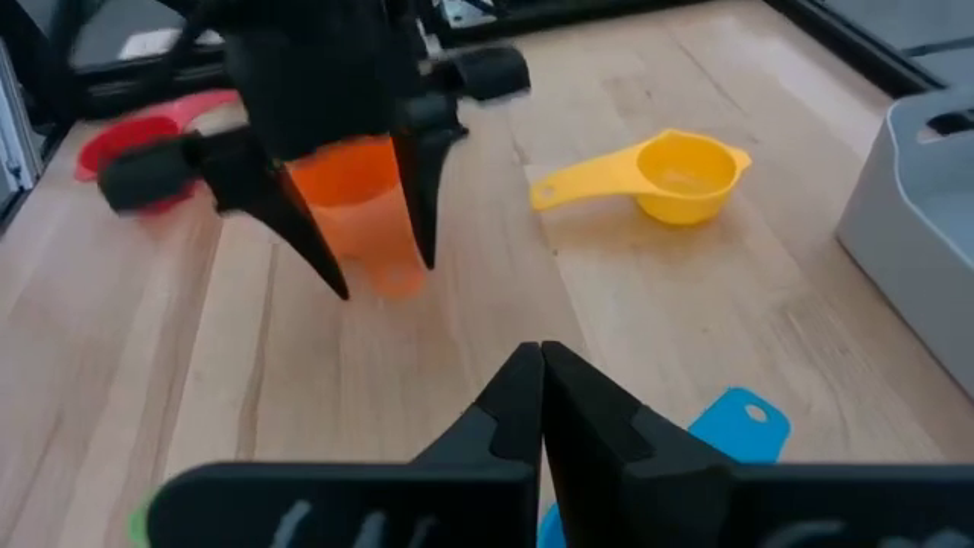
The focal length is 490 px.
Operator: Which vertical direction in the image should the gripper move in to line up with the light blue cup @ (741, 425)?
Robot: Down.
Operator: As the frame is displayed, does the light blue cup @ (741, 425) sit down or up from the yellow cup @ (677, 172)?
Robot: Down.
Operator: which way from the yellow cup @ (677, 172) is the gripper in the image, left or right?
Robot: Left.
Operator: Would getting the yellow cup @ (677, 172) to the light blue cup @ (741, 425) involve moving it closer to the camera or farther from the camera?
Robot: Closer.
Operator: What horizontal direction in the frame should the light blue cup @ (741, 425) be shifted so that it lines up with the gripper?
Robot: Left.
